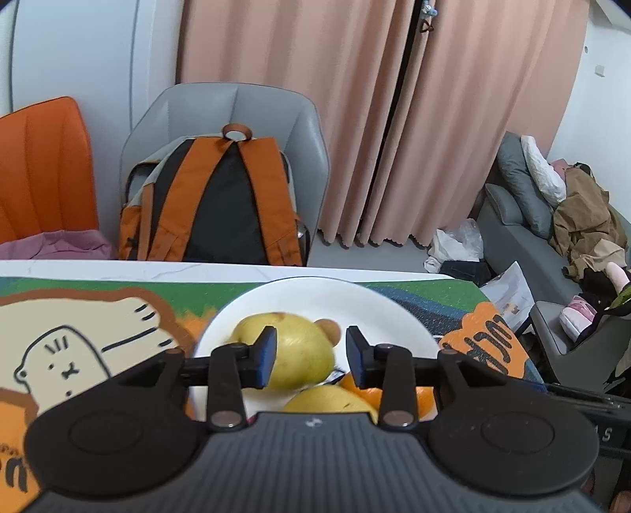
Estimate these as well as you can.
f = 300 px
Operator: Estimate, in the real 3D scene, the distance from the spot at pixel (379, 249) to the white table @ (118, 268). Measure in centimetres. Number only.
Robot: 160.5
Operator: Find a plate. Give the pixel, then the depth in centimetres.
Robot: (378, 304), 27.4 centimeters
Operator: Where in the image do you see the cluttered sofa, and how far from the camera (in centimetres)?
Robot: (552, 220), 137.6 centimeters
Operator: Depth estimate for the spot at pixel (188, 339), please. Measure in centimetres. Number only.
Robot: 24.5
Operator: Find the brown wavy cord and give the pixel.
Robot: no brown wavy cord in view
Operator: So is the orange-and-black backpack @ (221, 205) further from the camera than 100 centimeters, would you say? Answer yes or no.
Robot: no
